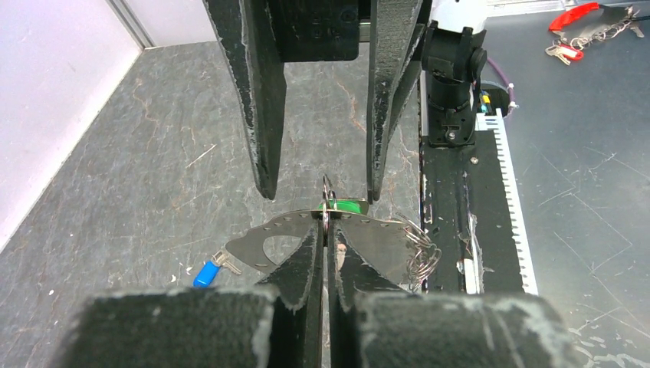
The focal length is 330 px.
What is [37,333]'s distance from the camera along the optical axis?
469 mm

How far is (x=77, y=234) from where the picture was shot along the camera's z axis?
0.557 metres

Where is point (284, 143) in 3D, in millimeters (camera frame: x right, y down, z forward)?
(-81, -74, 591)

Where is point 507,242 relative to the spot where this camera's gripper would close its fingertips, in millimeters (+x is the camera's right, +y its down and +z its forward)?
(229, 55, 274)

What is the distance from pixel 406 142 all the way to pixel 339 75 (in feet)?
0.731

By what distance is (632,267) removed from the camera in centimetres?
38.1

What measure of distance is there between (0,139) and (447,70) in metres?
0.776

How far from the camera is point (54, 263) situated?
0.533 metres

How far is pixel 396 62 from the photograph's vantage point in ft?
0.377

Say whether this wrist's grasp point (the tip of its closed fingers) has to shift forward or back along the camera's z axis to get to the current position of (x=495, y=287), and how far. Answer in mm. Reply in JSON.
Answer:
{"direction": "forward", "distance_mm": 245}

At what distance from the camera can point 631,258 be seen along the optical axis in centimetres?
38.7

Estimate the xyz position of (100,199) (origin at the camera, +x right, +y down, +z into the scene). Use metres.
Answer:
(-0.416, 0.026, 0.594)

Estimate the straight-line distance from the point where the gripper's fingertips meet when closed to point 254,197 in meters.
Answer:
0.405

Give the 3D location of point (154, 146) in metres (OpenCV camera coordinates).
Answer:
(-0.347, -0.077, 0.649)

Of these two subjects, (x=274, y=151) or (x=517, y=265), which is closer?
(x=274, y=151)

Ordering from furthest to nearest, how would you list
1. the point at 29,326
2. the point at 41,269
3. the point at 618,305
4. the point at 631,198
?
the point at 41,269 > the point at 29,326 > the point at 631,198 > the point at 618,305

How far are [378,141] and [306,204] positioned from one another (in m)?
0.394

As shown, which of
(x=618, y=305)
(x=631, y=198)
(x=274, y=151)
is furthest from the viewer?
(x=631, y=198)

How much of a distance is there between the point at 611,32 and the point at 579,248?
1.495 ft

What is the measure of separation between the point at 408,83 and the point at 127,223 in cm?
55.6

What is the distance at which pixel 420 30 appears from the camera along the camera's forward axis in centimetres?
14.4

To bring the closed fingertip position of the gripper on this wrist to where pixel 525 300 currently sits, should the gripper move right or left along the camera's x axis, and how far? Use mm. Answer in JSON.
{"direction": "right", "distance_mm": 21}

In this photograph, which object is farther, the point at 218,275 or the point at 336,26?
the point at 218,275

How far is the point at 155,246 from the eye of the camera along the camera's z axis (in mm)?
517

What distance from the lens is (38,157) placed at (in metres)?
0.651

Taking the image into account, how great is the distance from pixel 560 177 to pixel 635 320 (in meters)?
0.190

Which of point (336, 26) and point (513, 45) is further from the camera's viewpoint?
point (513, 45)
